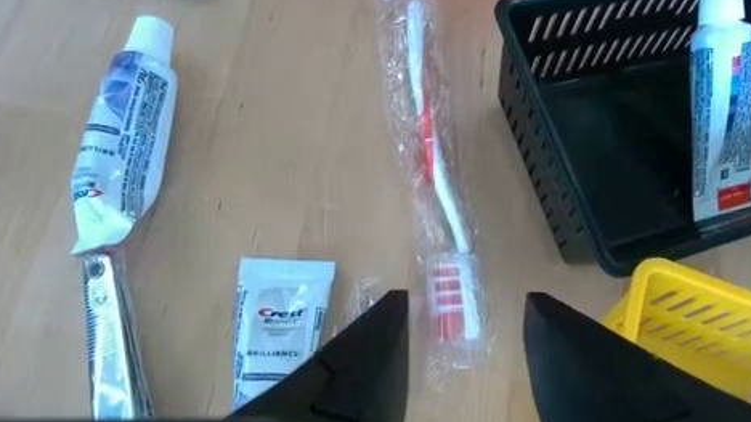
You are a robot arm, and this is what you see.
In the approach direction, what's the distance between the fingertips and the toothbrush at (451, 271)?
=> 4 inches.
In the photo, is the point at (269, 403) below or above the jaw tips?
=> Below.
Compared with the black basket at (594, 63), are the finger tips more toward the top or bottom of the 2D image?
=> Bottom.
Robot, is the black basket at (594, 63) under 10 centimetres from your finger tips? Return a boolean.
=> False
